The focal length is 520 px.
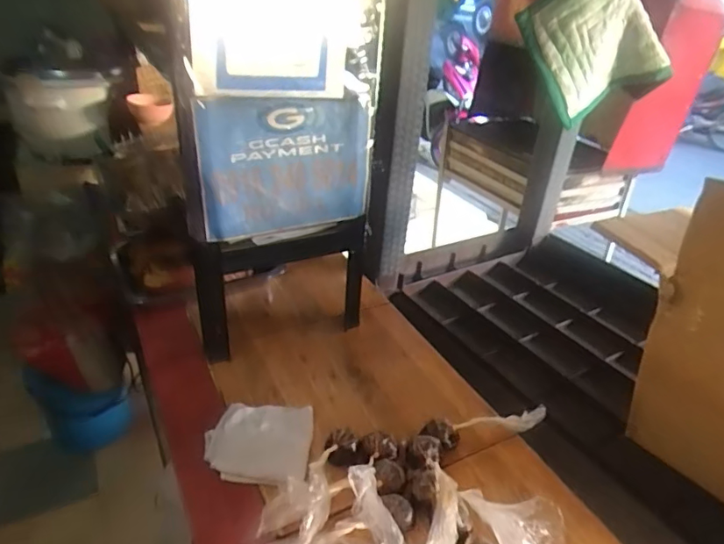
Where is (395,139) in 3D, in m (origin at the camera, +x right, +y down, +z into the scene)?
(0.067, -0.264, 1.039)

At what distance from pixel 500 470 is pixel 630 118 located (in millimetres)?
1207

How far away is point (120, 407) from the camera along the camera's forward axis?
1685 mm

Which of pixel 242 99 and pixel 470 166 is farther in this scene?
pixel 470 166

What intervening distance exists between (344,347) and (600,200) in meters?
1.17

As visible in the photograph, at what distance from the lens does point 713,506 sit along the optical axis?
79.4 centimetres

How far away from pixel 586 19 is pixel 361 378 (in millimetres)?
907

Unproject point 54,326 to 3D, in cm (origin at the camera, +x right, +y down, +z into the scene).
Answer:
(-98.8, 17.6, 167.8)

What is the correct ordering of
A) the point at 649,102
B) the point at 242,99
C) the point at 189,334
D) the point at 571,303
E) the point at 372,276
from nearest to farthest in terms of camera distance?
the point at 242,99 → the point at 189,334 → the point at 372,276 → the point at 571,303 → the point at 649,102

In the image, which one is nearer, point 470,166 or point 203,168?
point 203,168

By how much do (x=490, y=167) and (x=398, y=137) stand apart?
863 mm

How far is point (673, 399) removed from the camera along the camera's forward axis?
2.653 ft

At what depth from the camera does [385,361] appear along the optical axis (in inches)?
36.96

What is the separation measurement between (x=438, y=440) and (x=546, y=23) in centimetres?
93.4

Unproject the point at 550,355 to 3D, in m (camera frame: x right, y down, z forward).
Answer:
(0.397, 0.176, 1.095)

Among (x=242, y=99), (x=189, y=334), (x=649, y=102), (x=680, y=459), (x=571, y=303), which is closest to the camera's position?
(x=242, y=99)

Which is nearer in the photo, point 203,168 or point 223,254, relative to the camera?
point 203,168

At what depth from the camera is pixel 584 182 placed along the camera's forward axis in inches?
64.68

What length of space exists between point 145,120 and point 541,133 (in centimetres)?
105.9

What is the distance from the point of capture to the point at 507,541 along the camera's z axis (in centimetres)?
60.8

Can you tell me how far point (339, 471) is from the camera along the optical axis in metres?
0.73

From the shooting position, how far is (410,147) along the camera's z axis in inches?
41.73

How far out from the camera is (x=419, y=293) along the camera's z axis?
1.22 metres
